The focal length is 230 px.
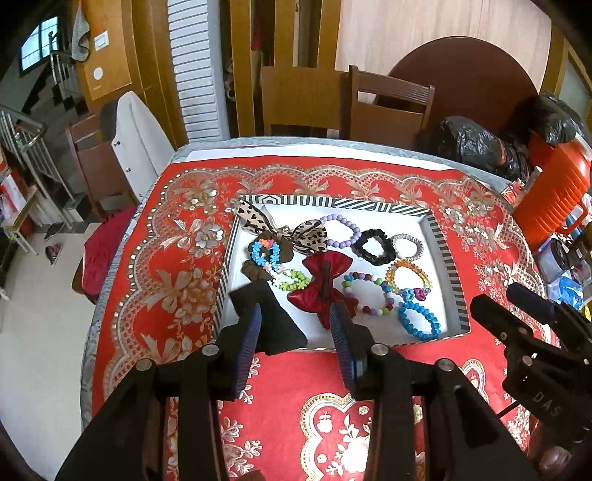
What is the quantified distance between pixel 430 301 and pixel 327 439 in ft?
0.775

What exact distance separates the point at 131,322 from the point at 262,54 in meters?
1.118

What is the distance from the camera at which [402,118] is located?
0.768m

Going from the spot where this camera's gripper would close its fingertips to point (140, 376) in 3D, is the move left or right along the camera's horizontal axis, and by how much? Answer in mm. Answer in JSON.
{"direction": "left", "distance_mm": 54}

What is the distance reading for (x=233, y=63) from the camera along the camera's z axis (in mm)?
684

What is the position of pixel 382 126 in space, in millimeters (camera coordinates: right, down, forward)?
(354, -504, 798)

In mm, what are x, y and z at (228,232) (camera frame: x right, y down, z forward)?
(-108, -25, 350)

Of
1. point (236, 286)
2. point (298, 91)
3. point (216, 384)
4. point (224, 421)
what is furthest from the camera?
point (298, 91)

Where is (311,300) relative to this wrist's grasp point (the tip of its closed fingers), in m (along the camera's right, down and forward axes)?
(0.019, 0.029, 0.146)

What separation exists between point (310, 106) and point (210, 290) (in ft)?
2.806

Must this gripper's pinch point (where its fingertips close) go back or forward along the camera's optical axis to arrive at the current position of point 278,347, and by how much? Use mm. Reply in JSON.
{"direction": "forward", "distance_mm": 74}

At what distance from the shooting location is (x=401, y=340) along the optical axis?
25.7 centimetres

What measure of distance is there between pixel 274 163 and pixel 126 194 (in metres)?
0.934

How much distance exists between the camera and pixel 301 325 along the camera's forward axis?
0.267 metres

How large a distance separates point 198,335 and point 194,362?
22.0 cm

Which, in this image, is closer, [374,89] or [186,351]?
[186,351]

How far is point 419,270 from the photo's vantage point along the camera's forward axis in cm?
31.4

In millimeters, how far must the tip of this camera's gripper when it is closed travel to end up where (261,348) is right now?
98

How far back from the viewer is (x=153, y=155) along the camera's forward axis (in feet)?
2.268

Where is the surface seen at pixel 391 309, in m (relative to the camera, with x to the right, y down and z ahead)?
(0.127, 0.081, 0.280)

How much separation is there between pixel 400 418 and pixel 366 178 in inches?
18.49

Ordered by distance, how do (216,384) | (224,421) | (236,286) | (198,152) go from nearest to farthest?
(216,384)
(224,421)
(236,286)
(198,152)

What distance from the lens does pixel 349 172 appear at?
1.509 feet

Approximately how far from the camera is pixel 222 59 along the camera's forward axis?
760 mm

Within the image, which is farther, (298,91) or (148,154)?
(298,91)

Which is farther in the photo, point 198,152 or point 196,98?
point 196,98

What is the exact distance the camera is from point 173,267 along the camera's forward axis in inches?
12.12
